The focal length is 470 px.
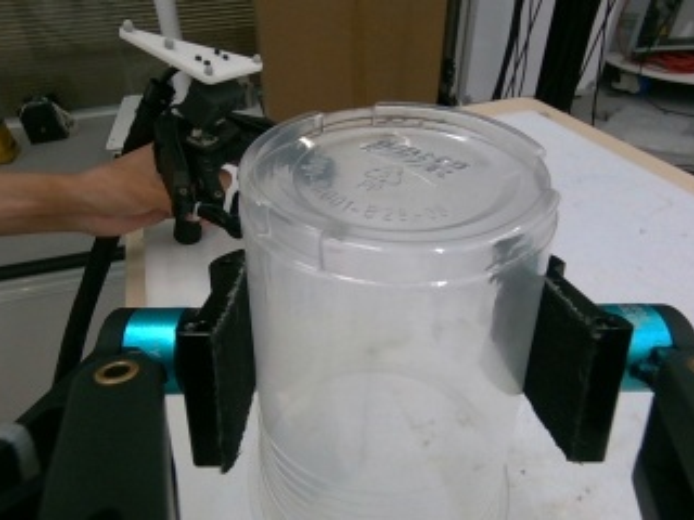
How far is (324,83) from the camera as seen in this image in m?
1.837

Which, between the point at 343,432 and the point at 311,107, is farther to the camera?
the point at 311,107

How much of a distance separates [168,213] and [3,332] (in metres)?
1.081

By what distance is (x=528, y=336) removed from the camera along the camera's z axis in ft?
0.275

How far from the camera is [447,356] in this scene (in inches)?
2.85

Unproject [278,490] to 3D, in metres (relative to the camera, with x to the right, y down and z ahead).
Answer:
(-0.014, 0.047, 0.094)

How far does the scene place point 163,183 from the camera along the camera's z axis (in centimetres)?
31.8

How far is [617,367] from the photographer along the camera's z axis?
7.5 centimetres

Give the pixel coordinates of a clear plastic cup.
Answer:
(397, 326)

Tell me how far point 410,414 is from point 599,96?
9.579ft

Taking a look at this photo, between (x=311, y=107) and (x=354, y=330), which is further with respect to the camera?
(x=311, y=107)

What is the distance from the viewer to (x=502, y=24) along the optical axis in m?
1.831

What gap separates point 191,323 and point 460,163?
52 millimetres

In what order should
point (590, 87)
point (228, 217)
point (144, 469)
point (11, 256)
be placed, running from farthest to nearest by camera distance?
point (590, 87) → point (11, 256) → point (228, 217) → point (144, 469)

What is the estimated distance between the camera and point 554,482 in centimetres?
24.0

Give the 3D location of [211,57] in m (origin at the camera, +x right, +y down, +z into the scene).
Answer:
(-0.091, -0.137, 0.313)

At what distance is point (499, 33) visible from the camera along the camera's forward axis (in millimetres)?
1853

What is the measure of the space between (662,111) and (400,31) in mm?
1458
